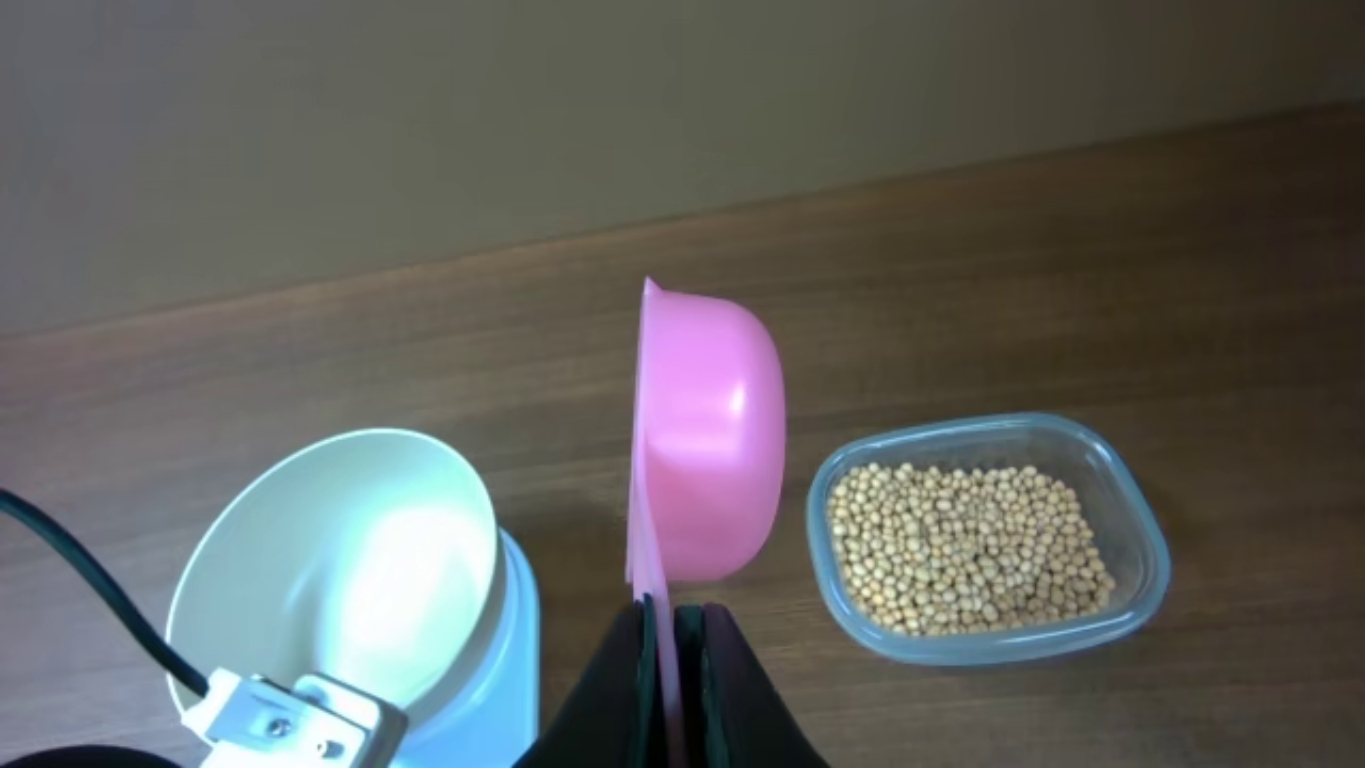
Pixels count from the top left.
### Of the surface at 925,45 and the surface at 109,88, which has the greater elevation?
It's the surface at 109,88.

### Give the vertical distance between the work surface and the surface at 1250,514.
It's 0.000 m up.

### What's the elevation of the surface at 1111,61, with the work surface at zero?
Its height is 0.078 m.

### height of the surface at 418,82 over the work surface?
Its height is 0.162 m.

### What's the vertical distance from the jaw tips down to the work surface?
The tips are 0.311 m up.

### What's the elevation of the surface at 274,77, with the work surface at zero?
Its height is 0.186 m.

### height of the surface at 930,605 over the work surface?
Its height is 0.061 m.

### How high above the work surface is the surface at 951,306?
It's 0.000 m up.

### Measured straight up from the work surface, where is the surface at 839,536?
It's 0.068 m up.

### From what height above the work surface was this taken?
The camera is at 0.407 m.

